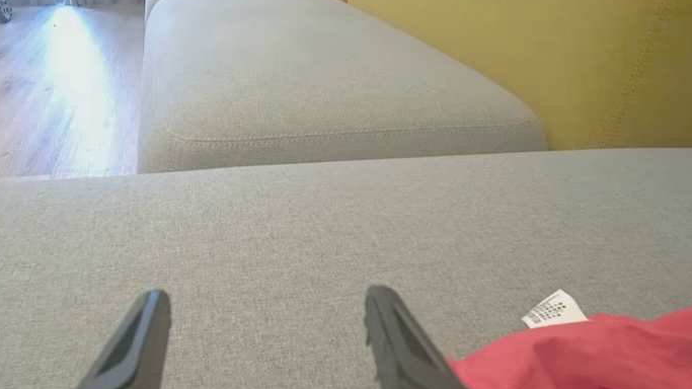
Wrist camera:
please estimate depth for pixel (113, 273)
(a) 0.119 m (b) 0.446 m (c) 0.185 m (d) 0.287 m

d

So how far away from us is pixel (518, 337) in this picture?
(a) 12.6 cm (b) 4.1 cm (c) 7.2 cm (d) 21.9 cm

d

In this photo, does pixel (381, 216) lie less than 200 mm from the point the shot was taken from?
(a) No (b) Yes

a

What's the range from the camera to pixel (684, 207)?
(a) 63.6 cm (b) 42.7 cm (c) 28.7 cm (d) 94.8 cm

b

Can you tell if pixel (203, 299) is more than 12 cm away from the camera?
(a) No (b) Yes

b

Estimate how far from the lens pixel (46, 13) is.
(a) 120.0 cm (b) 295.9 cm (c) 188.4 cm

b

